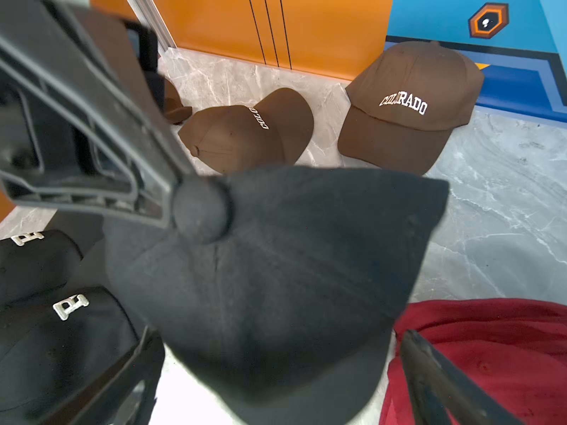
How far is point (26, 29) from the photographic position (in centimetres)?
6.6

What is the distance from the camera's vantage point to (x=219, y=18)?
1.783 ft

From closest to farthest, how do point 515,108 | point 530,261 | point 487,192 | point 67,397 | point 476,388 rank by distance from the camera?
point 476,388
point 67,397
point 530,261
point 487,192
point 515,108

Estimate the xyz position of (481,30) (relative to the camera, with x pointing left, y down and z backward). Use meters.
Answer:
(-0.290, -0.249, -0.347)

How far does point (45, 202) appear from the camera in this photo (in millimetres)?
86

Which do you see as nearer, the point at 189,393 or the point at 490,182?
the point at 189,393

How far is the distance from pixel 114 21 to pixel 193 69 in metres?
0.599

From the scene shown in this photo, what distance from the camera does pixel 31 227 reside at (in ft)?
1.550

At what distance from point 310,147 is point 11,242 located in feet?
1.609

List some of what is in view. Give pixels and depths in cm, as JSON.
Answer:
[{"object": "raised white letter", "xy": [70, 305], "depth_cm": 30.3}, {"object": "fabric-covered top button", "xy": [201, 209], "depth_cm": 5.8}, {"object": "tipped brown cap", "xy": [247, 132], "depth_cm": 36.5}]

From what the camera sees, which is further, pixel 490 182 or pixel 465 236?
pixel 490 182

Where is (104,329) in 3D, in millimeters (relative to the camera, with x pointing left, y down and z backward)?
(237, 144, -315)

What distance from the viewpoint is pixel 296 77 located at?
0.519 m

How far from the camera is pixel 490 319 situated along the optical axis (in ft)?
0.717

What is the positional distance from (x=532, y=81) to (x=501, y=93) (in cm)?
3.6

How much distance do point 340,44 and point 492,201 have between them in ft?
1.193

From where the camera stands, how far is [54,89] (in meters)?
0.067

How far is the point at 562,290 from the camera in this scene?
0.926 ft
